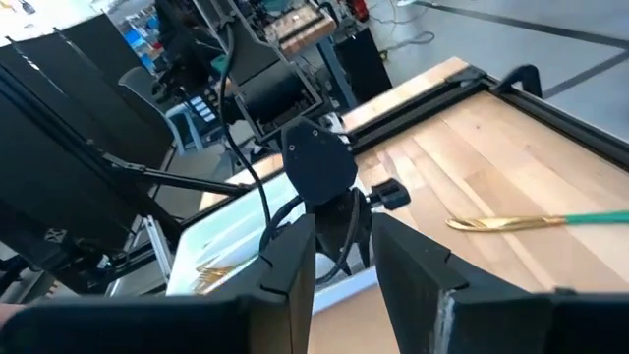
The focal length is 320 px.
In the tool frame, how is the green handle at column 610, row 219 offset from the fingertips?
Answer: right: 31.0 centimeters, then down: 11.0 centimeters, then forward: 21.0 centimeters
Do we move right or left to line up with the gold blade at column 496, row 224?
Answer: right
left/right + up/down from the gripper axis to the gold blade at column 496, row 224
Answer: right: 22.2 centimeters, then down: 14.5 centimeters
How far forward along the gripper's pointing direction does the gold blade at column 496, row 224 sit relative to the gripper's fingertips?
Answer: 26.3 centimeters
